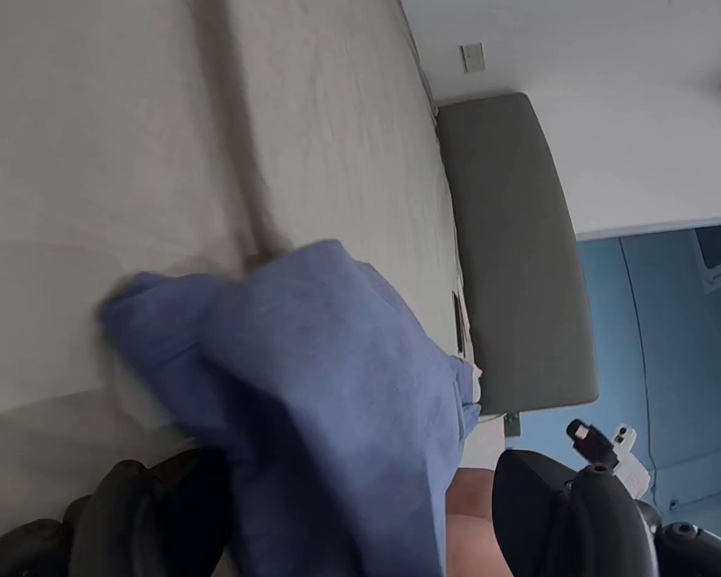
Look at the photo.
Operator: Between the surface at <611, 286> and the surface at <549, 187>, what's closest to the camera?
Robot: surface at <549, 187>
Operator: Tell me how far into the scene the surface at <509, 94> sits, measured from the camera. Answer in meters.
Robot: 1.50
Operator: depth of the surface at <159, 209>
Answer in meters.
Robot: 0.09
Operator: Could you tell me how far apart the surface at <611, 286> and the surface at <549, 187> really are? Answer in meters.
Robot: 4.38
Operator: Report the depth value at the surface at <533, 77>. Answer in meters.
Robot: 1.42
Operator: Tell me which of the surface at <205, 389> and the surface at <400, 45> is more distant from the lens.
Robot: surface at <400, 45>
